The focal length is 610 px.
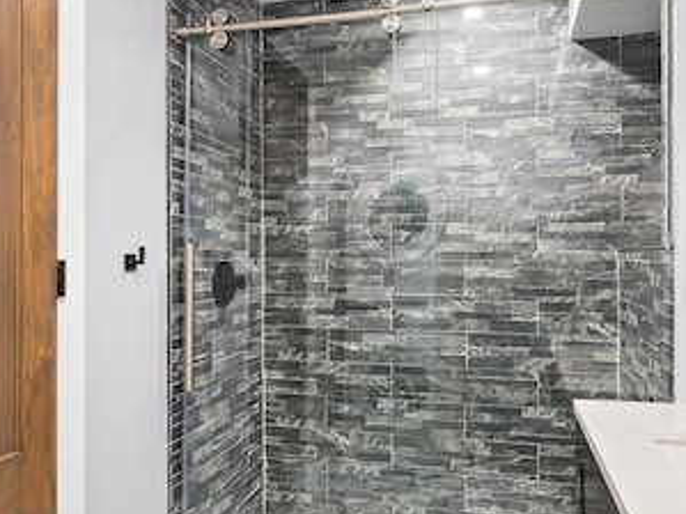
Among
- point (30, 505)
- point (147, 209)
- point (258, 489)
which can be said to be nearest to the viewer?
point (30, 505)

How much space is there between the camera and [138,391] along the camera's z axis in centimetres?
192

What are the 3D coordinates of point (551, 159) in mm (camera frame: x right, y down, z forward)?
(840, -389, 2423)

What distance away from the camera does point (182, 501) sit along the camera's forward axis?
215 centimetres

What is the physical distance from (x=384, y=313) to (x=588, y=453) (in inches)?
33.4

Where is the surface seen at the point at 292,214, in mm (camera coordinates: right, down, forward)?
(-183, -157, 2292)

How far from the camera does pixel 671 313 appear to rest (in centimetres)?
176

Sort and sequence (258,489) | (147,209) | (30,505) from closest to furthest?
(30,505), (147,209), (258,489)

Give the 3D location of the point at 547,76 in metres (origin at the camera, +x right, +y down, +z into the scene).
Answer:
(0.82, -0.72, 2.42)

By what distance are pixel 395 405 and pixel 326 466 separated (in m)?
0.39

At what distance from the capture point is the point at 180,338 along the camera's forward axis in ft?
6.98

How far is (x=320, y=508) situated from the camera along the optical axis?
7.53 ft

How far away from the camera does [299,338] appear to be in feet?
7.70

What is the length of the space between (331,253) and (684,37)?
1290mm

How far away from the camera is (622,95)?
2.28 meters

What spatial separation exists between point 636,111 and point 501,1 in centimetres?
73

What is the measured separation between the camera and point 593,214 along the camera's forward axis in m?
2.38

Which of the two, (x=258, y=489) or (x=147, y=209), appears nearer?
(x=147, y=209)

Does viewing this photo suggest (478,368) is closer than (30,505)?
No

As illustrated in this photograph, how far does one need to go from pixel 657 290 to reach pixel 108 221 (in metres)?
1.69

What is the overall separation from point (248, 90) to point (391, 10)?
0.60 meters

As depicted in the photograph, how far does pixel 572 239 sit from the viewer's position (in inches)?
94.4

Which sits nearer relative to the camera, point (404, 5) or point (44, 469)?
point (44, 469)
